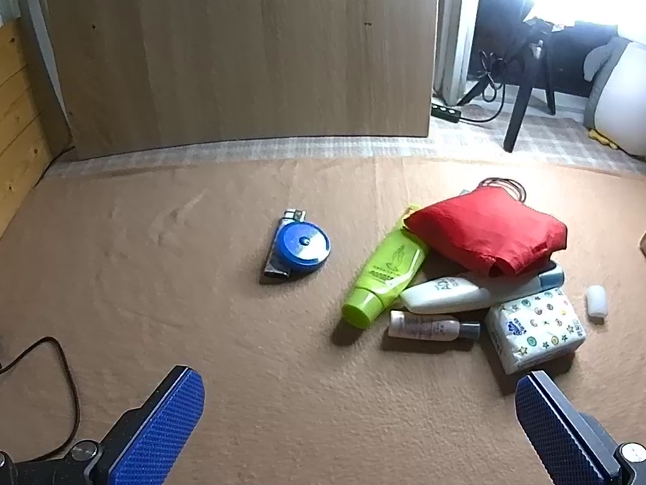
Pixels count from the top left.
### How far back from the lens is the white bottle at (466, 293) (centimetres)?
The depth is 28.2 centimetres.

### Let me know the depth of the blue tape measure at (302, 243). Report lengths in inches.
Approximately 13.1 inches.

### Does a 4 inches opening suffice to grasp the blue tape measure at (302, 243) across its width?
Yes.

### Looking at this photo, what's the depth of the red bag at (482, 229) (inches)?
I'd say 11.9 inches.

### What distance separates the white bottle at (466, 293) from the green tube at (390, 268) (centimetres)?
I'd say 7.1 centimetres.

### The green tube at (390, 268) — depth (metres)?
Somewhere near 0.323 metres.

